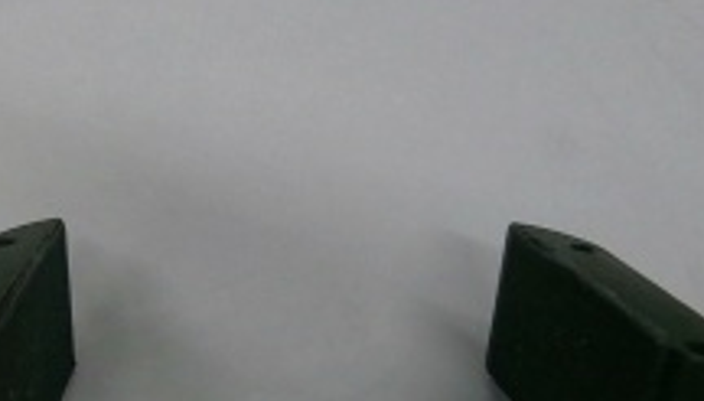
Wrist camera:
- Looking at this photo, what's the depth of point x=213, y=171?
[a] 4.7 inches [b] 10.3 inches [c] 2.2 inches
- [a] 4.7 inches
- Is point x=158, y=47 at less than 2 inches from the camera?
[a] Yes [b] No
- [b] No
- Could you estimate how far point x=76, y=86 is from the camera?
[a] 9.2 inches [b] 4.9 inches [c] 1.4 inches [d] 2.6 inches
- [b] 4.9 inches
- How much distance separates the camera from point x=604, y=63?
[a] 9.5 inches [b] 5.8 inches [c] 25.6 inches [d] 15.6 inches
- [b] 5.8 inches
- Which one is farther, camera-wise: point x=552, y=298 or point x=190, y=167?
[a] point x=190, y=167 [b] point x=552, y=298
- [a] point x=190, y=167
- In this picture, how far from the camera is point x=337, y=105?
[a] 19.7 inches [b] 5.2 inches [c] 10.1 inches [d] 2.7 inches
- [b] 5.2 inches
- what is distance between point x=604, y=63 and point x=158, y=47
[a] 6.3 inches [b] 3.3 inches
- [b] 3.3 inches
